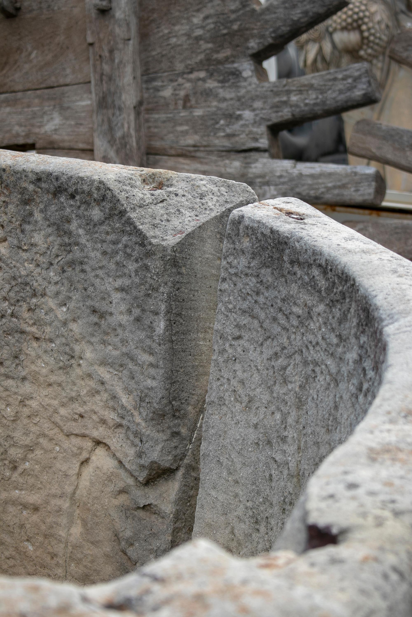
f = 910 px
Please tell me the depth of the weathered wooden plank seen at (284, 177) as seen from the camera. Answer in meters. Leave out the unit. 2.27
